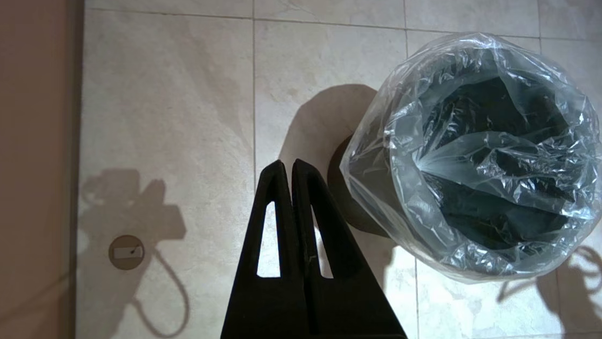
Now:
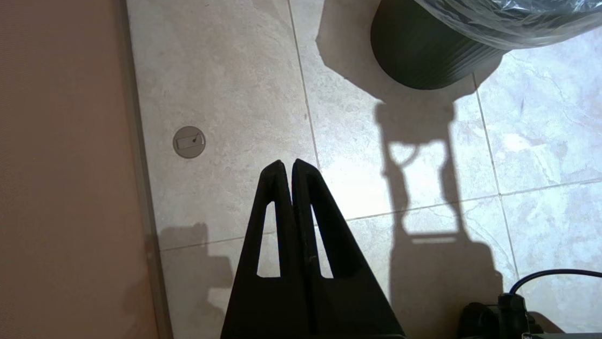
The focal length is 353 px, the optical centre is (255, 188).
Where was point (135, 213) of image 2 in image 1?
[51, 333]
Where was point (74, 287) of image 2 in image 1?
out of view
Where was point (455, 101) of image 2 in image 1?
[394, 248]
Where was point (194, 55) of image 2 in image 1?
[147, 159]
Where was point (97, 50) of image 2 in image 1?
[35, 165]
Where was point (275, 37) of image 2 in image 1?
[234, 155]
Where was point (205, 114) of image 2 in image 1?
[148, 224]
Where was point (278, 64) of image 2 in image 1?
[233, 183]
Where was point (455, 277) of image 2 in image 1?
out of view
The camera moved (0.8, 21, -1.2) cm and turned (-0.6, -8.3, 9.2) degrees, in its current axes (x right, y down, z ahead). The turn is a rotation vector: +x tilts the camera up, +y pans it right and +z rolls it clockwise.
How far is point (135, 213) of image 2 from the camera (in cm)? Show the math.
Match in image 1: (51, 333)
Lens distortion: small
Without the rotation = (51, 333) rotated by (0.6, 8.3, -9.2) degrees = (138, 344)
Shift in y = 344 - 213 = 131 px
Pixels from centre = 344 - 188 = 156 px
Depth = (focal length * move down - pixels from centre * move ahead) / shift = (353 * 21 - 156 * (-1.2)) / 131 = (7413 - (-187.2)) / 131 = 7600.2 / 131 = 58.0 cm
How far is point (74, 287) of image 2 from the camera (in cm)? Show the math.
Match in image 1: out of view, so can't triangulate
Depth by eye: about 37.5 cm
